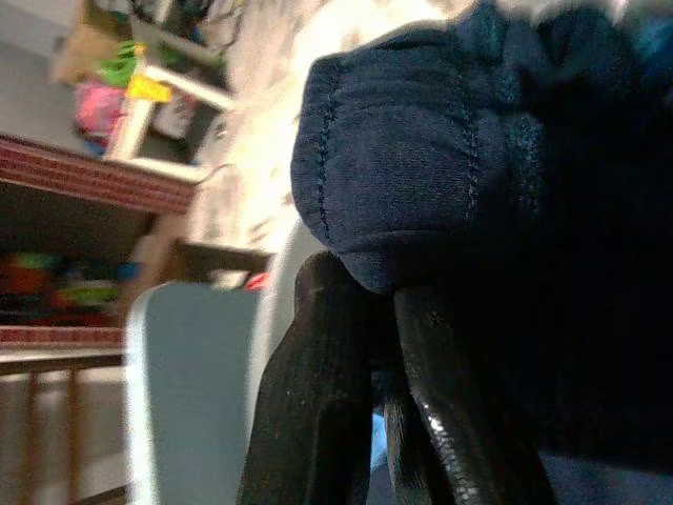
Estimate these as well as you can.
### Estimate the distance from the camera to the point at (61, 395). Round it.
92 cm.

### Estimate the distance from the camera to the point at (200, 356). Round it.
38 cm.

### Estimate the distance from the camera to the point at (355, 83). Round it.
9 cm.

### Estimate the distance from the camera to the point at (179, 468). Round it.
31 cm.

